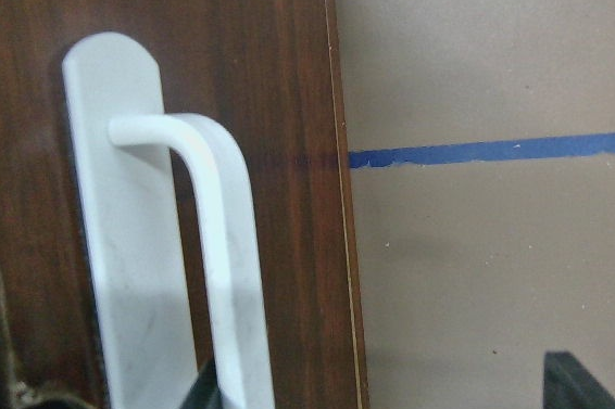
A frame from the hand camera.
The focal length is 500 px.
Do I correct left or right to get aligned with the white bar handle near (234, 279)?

left

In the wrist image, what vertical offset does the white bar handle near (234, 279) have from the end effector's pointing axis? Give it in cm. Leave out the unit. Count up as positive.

3.9

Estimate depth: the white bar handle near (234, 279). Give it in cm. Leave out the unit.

12.0

